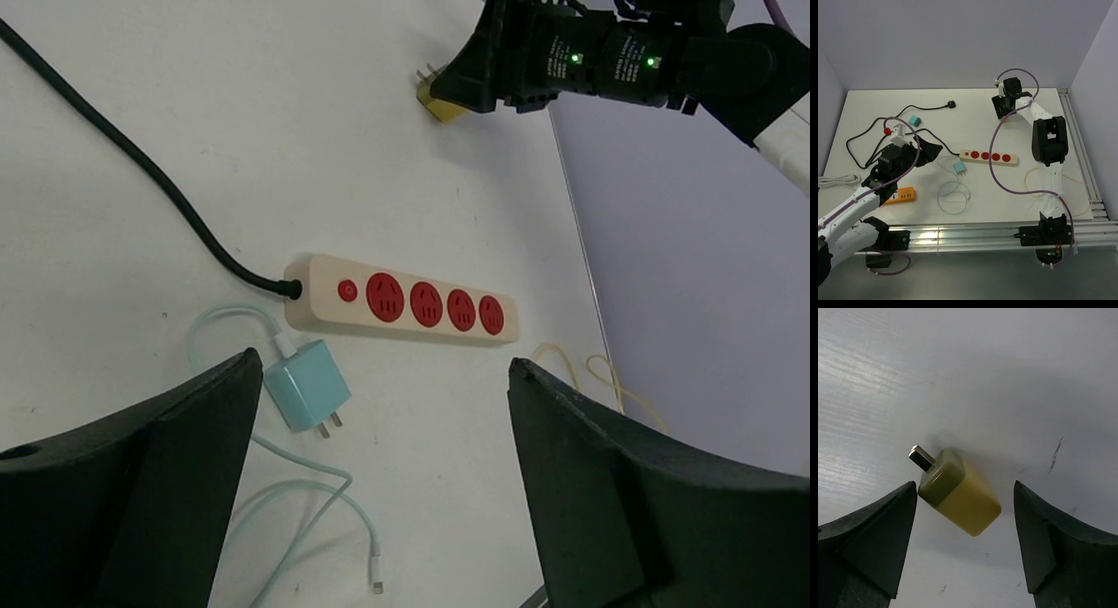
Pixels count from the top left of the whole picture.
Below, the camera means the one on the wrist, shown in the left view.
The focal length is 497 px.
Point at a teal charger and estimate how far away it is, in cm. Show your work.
Position in the image: (308, 386)
Opposite edges: (290, 356), (326, 420)
Span in the image = √((326 - 290)² + (420 - 356)²) = 73 px
Actual span ≈ 4.5 cm
Distance from the camera = focal length × actual span / span in the image = 497 × 4.5 / 73 = 30.6 cm
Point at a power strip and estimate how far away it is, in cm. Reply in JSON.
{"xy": [406, 302], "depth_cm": 37.7}
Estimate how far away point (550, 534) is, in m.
0.106
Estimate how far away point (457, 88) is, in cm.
46.4
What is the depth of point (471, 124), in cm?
56.8
